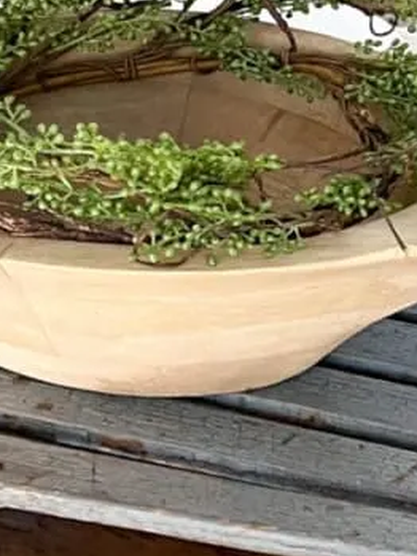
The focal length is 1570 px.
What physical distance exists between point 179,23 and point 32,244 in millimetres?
264

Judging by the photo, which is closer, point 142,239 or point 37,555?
point 142,239

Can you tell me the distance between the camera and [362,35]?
133 cm

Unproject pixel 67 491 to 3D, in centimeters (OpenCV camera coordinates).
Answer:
(-7, 11, 79)

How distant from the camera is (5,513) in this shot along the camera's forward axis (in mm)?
932

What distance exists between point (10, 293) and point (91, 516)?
0.39 ft

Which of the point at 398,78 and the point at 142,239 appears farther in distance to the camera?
the point at 398,78

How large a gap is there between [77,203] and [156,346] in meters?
0.09

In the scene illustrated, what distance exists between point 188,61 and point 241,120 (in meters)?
0.05

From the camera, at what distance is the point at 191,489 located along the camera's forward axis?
2.61ft

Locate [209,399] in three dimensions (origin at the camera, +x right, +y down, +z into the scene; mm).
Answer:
(0, 66, 868)

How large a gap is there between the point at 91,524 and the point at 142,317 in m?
0.20

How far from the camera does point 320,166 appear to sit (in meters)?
0.84

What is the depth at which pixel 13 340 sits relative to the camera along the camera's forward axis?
0.83 metres

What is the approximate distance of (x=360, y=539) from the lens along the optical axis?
76 centimetres

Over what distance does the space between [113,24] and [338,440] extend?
0.96 ft

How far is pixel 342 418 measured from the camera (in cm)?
85

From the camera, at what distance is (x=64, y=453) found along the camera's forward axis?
824 mm

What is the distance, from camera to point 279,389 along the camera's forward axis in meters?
0.87

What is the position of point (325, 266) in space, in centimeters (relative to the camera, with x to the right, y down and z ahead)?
(5, -1, 73)
